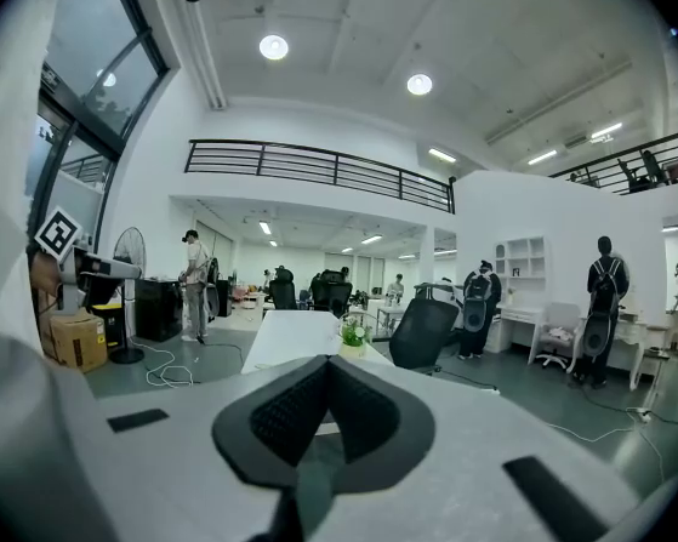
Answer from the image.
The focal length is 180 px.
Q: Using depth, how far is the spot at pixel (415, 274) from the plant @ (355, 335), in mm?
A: 6305mm
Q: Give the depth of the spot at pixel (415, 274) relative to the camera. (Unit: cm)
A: 638.8cm
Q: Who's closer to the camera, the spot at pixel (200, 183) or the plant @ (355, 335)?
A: The plant @ (355, 335)
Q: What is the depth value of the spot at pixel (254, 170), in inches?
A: 121.5in
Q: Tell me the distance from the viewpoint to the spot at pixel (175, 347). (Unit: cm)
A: 180.8cm
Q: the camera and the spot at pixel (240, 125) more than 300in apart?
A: No
